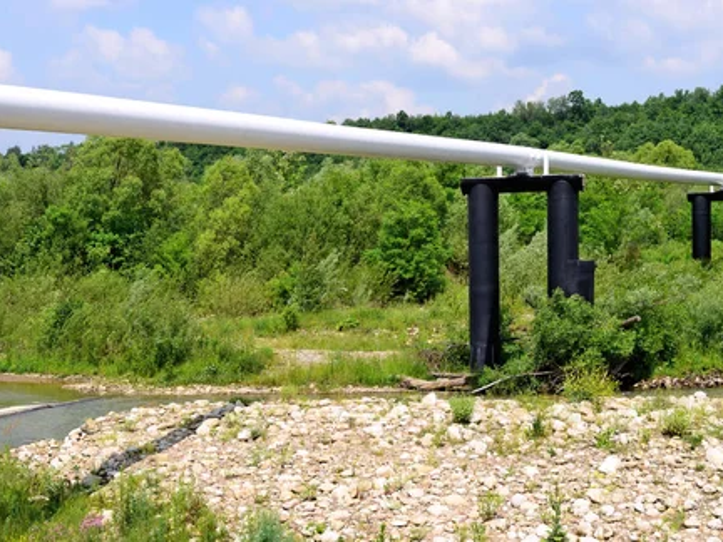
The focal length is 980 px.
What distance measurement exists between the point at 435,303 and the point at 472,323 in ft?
41.7

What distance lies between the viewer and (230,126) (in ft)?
36.4

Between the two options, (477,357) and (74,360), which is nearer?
(477,357)

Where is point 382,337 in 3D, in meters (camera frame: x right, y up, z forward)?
(0.51, -1.62, 23.96)

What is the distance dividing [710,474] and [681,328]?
10.5 m

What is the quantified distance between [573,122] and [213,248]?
153 feet

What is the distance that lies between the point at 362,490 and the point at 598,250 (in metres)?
26.6

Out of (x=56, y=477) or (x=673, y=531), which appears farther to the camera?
(x=56, y=477)

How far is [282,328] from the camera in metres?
26.1

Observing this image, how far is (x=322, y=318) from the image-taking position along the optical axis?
2767cm

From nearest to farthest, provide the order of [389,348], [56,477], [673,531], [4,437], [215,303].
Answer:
[673,531] < [56,477] < [4,437] < [389,348] < [215,303]

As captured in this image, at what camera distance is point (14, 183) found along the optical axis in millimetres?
40256

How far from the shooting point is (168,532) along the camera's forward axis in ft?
26.6

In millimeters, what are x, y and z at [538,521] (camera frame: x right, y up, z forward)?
(1441, -2044, 8049)

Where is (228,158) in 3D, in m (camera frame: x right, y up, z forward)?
(-5.48, 4.65, 40.11)

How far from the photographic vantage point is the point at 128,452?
10.7 meters

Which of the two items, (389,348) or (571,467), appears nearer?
(571,467)

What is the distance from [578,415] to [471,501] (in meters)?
2.49

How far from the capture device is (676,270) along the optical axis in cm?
2608

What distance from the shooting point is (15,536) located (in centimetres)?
862

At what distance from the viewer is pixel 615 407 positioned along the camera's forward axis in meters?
11.2

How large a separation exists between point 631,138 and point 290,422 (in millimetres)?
57316

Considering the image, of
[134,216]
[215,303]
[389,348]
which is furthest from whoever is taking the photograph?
[134,216]
